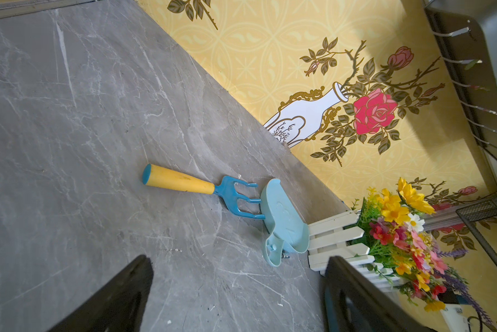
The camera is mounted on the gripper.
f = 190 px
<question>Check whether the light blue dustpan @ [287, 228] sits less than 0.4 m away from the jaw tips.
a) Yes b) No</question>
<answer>a)</answer>
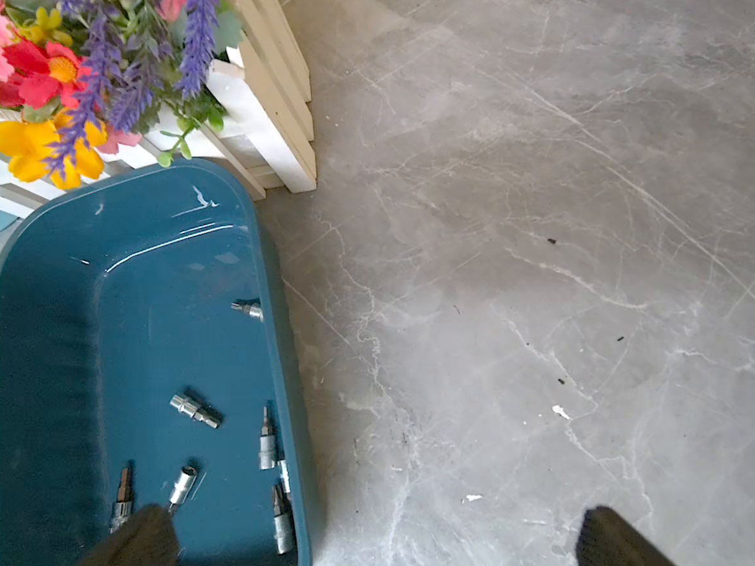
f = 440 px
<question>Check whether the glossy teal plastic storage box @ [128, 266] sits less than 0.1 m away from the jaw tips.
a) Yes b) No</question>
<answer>b)</answer>
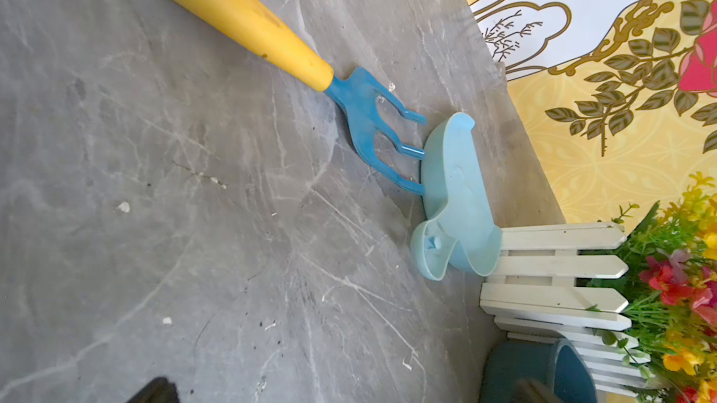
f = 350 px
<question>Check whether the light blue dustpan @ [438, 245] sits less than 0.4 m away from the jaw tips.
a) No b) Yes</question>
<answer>b)</answer>
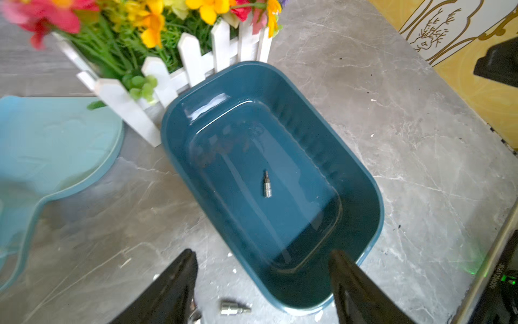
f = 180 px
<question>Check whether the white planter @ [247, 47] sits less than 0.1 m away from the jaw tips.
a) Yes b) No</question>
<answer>b)</answer>
